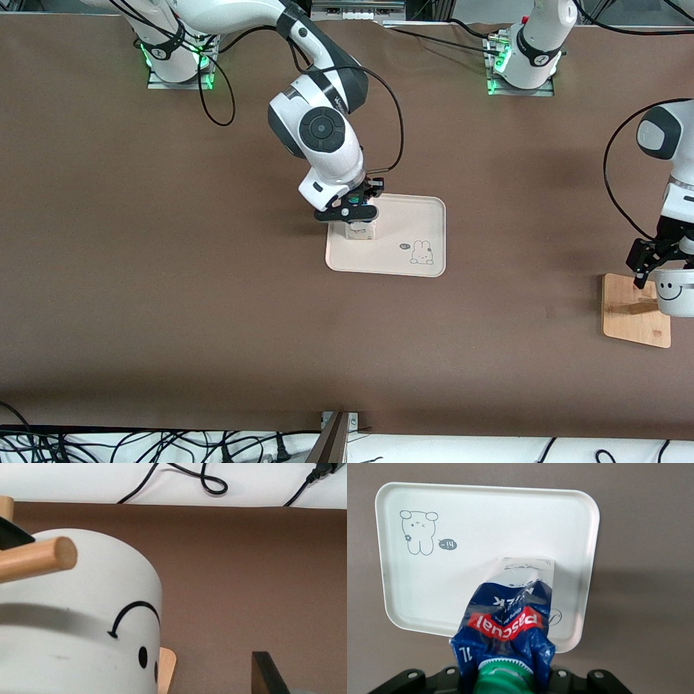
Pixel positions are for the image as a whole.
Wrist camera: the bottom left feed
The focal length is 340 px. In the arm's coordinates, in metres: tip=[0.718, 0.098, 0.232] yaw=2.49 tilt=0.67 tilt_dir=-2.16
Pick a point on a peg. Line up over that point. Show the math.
Peg: at (3, 565)
Spot straight below the gripper: (162, 663)
Gap right in the picture: about -0.038 m
Gap up in the picture: about 0.009 m
Picture right, in the arm's axes = (cos(yaw), sin(yaw)) = (cos(2.49), sin(2.49)) = (-0.795, 0.606)
Picture up, in the arm's axes = (-sin(yaw), cos(yaw)) = (-0.606, -0.795)
Move = gap right * picture right + gap up * picture up = -0.038 * (-0.795, 0.606) + 0.009 * (-0.606, -0.795) = (0.025, -0.030) m
Goal = tip + move = (0.718, 0.098) + (0.025, -0.030) = (0.743, 0.068) m
Distance to move = sqrt(0.025^2 + (-0.030)^2) = 0.039 m
Lined up to begin with (within 0.02 m)? 0.039 >= 0.02, so no
